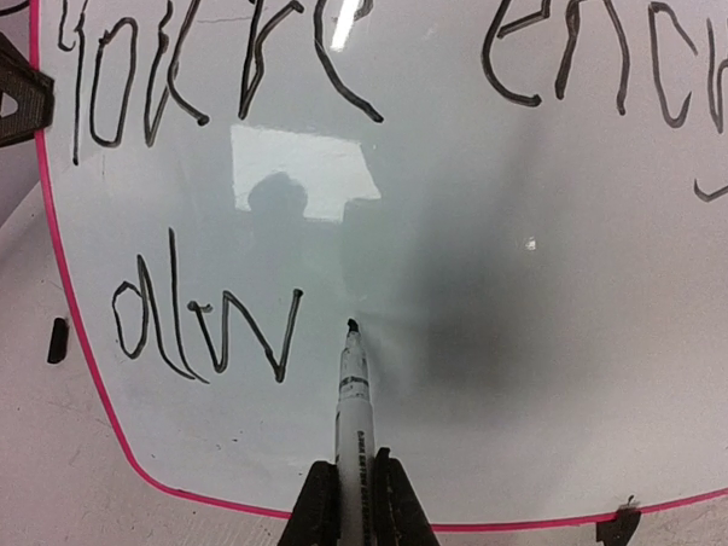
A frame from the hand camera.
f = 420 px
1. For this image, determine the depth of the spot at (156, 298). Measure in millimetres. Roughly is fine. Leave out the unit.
152
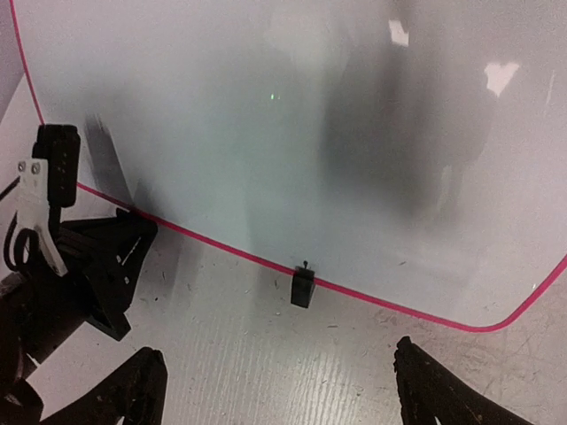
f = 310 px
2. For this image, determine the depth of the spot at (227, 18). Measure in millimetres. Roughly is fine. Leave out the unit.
117
